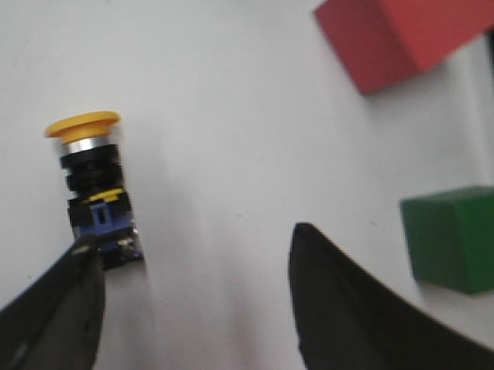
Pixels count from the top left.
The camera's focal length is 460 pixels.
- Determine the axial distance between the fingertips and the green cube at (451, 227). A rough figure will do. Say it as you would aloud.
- eleven centimetres
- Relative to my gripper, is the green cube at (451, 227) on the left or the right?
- right
